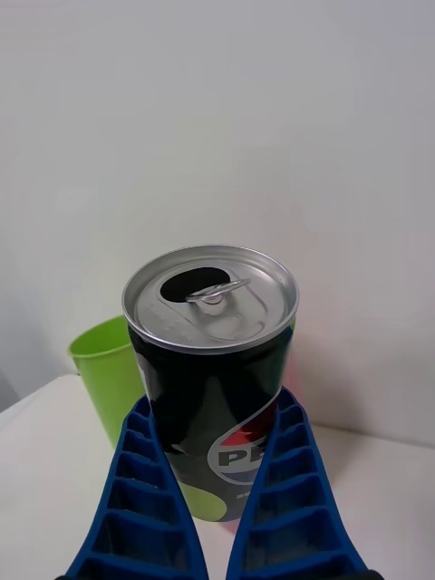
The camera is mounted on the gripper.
Does the spot at (420,439) appear deeper in the image than the spot at (37,492)?

No.

For this image, determine the depth of the spot at (370,454). (Unit: centimetres) Number only.

46.9

Which has the lower depth value, the spot at (33,365) or the spot at (120,370)?

spot at (120,370)

How much distance separates the camera from the spot at (63,263) (centimetres)? Number only.

78.0

Depth estimate for the spot at (362,285), please. (Unit: centimetres) Number only.

43.0

